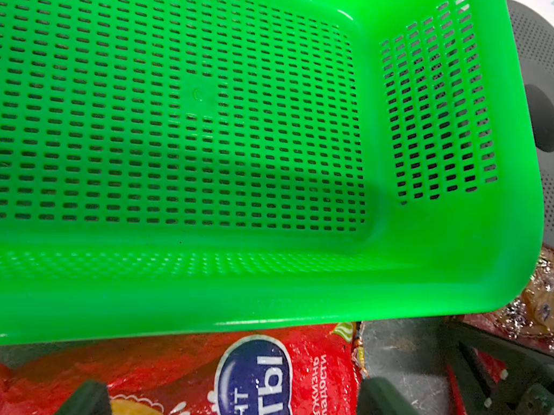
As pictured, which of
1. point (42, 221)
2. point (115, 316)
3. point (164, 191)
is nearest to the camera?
point (115, 316)

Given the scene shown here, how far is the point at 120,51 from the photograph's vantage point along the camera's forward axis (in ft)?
0.73

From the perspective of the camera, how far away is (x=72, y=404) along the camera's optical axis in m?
0.08

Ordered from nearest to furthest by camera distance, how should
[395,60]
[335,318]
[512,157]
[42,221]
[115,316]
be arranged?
[115,316]
[335,318]
[42,221]
[512,157]
[395,60]

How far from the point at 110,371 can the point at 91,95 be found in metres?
0.15

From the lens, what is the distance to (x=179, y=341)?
180 mm

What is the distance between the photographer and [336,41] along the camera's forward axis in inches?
12.50

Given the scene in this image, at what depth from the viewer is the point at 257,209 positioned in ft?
0.82

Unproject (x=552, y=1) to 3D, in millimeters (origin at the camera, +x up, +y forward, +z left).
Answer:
(225, 461, -313)

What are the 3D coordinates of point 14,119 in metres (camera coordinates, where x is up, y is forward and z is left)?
(0.047, 0.184, 0.149)

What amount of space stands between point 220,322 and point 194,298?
1.2cm

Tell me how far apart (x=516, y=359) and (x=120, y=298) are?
0.812ft

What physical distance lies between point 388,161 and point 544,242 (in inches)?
4.60

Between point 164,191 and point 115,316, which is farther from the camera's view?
point 164,191

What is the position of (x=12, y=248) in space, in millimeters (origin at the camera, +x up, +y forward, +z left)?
(-20, 170, 137)

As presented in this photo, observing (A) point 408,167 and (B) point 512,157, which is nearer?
(B) point 512,157

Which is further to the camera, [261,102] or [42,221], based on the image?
[261,102]

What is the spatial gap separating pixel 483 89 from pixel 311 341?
188 millimetres

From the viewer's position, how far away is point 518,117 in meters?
0.25

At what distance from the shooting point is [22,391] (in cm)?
14.2

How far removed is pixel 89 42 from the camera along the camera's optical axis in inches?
8.38

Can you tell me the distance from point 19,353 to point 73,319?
0.269 feet

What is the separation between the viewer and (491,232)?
239 millimetres
